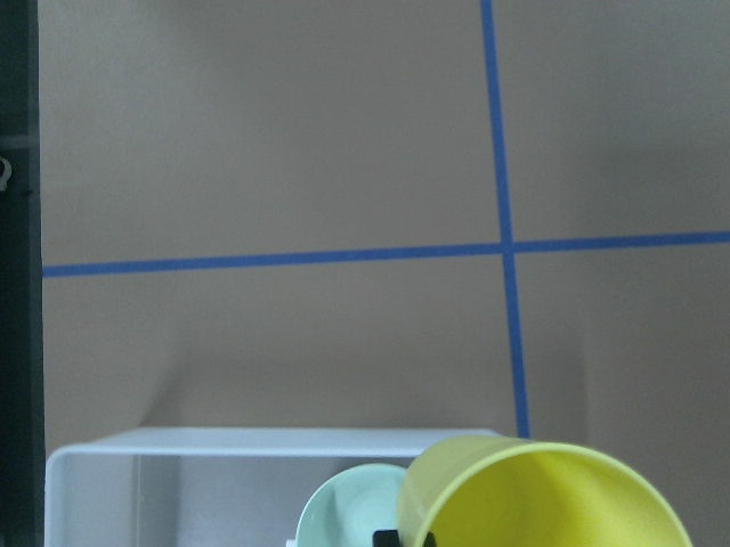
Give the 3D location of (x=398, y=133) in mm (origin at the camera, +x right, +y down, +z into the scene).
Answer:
(28, -122, 452)

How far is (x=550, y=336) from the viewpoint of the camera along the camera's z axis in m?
0.44

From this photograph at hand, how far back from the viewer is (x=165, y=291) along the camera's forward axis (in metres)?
0.45

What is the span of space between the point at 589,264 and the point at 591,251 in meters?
0.01

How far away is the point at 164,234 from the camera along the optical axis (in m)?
0.45

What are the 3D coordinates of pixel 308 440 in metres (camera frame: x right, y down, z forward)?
(-0.042, 0.121, 0.392)

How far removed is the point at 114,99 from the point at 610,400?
1.616ft

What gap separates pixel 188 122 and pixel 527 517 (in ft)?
1.30

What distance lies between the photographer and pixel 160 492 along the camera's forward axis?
1.442ft

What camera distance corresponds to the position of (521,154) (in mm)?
449

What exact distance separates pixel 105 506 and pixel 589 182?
0.47 meters

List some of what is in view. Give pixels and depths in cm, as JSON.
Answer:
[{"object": "yellow cup", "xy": [548, 501], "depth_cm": 22.2}]

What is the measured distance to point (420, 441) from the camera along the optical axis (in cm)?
38.8

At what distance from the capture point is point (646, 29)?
1.487 ft

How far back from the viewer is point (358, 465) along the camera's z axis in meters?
0.44
